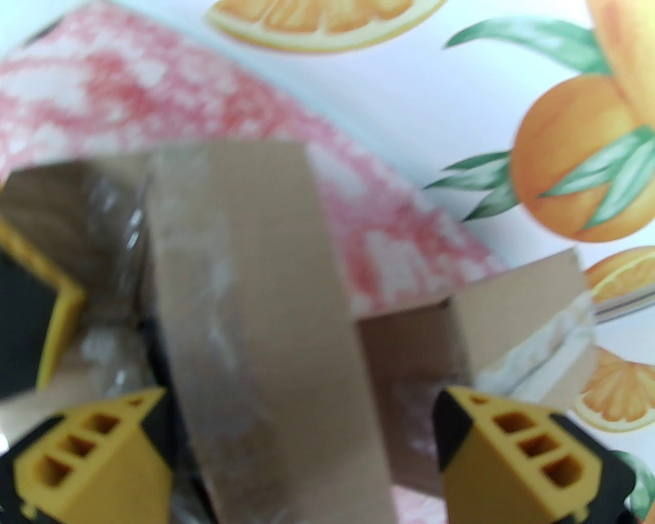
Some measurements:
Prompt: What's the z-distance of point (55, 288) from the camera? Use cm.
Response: 7.0 cm

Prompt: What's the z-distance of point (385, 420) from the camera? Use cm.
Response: 19.2 cm

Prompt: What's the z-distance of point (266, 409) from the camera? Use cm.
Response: 10.0 cm

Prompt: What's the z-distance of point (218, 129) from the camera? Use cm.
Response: 32.4 cm

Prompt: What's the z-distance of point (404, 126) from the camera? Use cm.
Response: 38.7 cm

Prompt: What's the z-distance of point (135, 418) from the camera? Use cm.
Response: 6.7 cm

